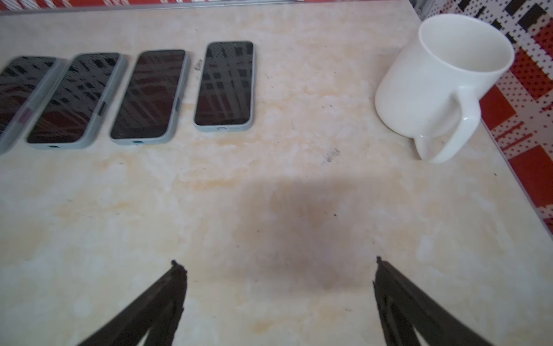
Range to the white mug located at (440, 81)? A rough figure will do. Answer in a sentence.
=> The white mug located at (440, 81) is at a depth of 17 cm.
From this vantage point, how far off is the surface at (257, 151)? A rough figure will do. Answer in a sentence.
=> The distance from the camera to the surface at (257, 151) is 23 cm.
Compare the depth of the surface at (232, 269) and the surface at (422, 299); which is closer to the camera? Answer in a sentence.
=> The surface at (232, 269) and the surface at (422, 299) differ in depth, and the closer of them is the surface at (422, 299).
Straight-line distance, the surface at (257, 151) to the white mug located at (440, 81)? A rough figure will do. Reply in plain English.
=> Straight-line distance, the surface at (257, 151) to the white mug located at (440, 81): 19 cm.
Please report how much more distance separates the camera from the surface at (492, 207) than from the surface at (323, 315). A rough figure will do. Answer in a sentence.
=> Behind the surface at (323, 315), at a greater camera distance, sits the surface at (492, 207), by 4 cm.
